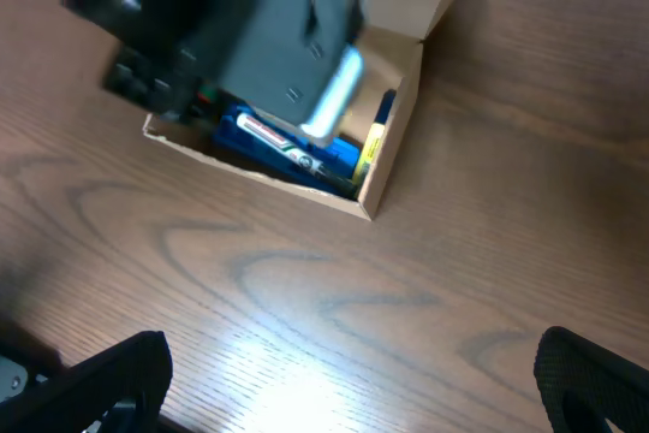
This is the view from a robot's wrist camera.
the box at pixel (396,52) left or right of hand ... right
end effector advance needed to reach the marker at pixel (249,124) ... 30 centimeters
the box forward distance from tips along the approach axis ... 28 centimeters
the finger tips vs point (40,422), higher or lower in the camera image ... higher
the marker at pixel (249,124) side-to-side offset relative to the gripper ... left 10 centimeters
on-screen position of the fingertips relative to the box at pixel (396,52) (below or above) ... below
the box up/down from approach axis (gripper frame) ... up 6 centimeters
